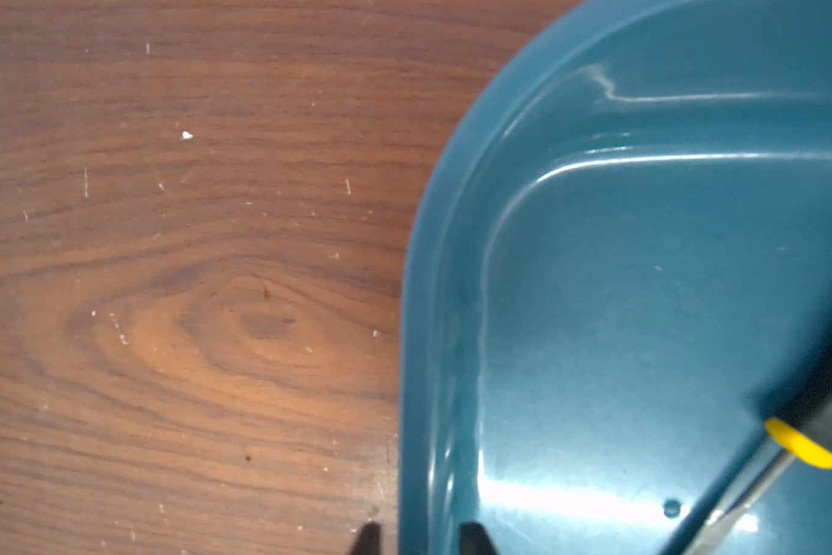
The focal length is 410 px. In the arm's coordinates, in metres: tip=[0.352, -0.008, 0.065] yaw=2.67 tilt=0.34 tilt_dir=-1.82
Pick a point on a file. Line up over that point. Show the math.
File: pixel (814, 422)
Spot straight below the gripper: (425, 435)
Error right in the image: about 0.112 m
Error up in the image: about 0.013 m
Image right, in the arm's axes = (cos(yaw), sin(yaw)) = (cos(2.67), sin(2.67)) = (-0.891, 0.454)
Image up, in the arm's axes = (-sin(yaw), cos(yaw)) = (-0.454, -0.891)
Move = error right * image right + error up * image up = 0.112 * (-0.891, 0.454) + 0.013 * (-0.454, -0.891) = (-0.106, 0.039) m
New position = tip + move = (0.352, -0.008) + (-0.106, 0.039) = (0.246, 0.031) m
Distance to move = sqrt((-0.106)^2 + 0.039^2) = 0.113 m
Already lined up (within 0.02 m)? 0.113 >= 0.02, so no
